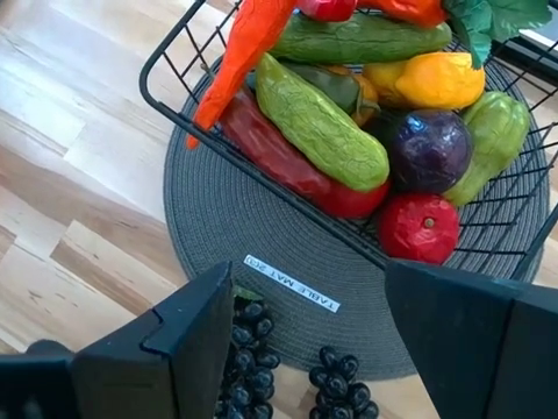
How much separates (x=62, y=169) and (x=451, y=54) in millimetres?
383

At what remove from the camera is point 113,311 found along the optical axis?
0.361 metres

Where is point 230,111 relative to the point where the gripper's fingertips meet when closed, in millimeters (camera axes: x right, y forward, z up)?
(-47, 181, 95)

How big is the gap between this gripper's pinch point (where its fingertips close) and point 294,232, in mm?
259

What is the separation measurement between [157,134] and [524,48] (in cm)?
38.0

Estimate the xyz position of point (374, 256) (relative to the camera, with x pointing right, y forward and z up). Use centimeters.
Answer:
(6.0, 23.5, -2.9)

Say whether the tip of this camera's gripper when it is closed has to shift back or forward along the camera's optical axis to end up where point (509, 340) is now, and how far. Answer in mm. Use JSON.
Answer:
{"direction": "back", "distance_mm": 50}

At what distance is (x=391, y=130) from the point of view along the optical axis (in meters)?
0.302

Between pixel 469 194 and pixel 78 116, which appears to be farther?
pixel 78 116

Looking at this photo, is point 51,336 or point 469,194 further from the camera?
point 51,336

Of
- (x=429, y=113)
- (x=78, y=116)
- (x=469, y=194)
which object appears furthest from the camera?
(x=78, y=116)

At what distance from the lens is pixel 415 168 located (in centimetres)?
28.3

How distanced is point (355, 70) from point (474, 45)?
0.541ft

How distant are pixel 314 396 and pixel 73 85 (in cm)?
40.0

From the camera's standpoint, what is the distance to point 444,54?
0.303m

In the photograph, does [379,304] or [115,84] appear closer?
[379,304]

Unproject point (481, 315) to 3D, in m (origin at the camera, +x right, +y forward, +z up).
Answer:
(0.036, 0.066, -0.019)

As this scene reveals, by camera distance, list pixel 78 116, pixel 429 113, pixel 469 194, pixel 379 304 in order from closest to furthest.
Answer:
pixel 429 113, pixel 469 194, pixel 379 304, pixel 78 116

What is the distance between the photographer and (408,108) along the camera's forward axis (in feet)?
1.054

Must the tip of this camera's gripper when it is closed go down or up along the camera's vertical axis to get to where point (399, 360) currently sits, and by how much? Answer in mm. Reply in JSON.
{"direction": "down", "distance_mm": 119}

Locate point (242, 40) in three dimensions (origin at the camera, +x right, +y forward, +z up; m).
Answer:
(-0.025, 0.259, 0.117)

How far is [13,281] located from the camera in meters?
0.369

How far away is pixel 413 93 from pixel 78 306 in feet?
1.190

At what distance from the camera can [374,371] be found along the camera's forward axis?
1.123ft

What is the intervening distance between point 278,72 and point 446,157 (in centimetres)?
13.8

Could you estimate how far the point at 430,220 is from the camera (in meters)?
0.303

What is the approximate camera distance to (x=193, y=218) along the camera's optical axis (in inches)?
14.68
